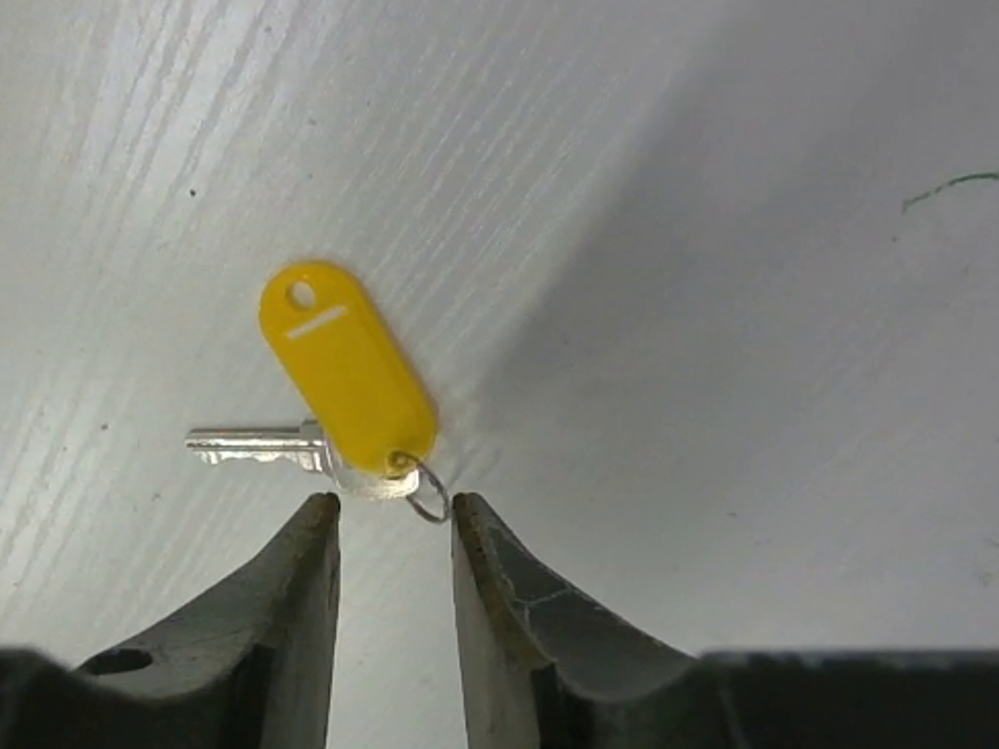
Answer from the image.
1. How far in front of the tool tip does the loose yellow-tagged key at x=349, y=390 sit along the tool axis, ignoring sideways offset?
2.5 cm.
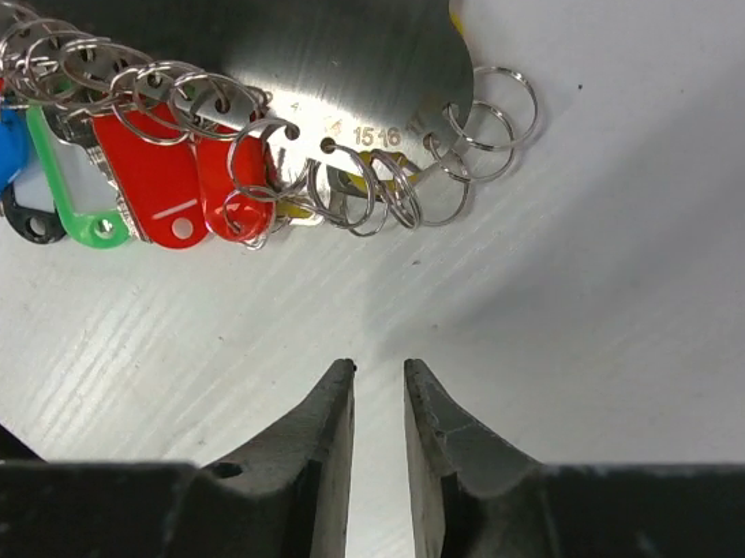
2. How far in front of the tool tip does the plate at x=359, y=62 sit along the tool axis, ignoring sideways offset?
5.2 cm.
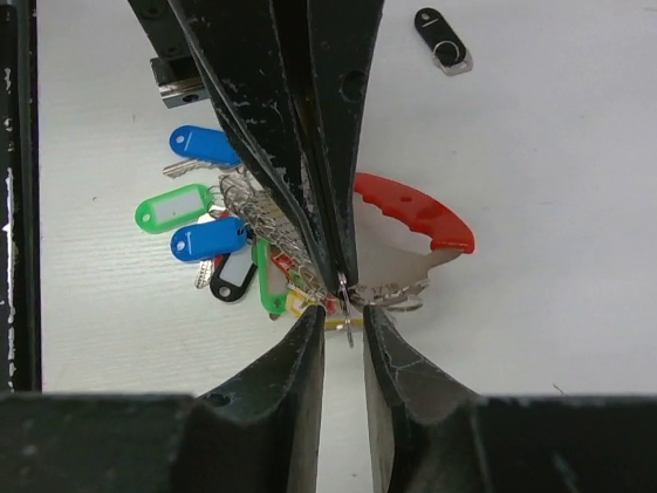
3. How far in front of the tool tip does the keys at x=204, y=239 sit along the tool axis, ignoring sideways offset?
10.2 cm.
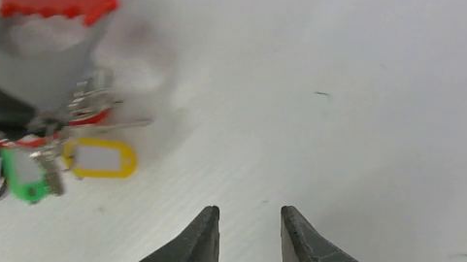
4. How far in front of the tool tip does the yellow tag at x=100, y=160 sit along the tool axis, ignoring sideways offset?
6.2 cm.
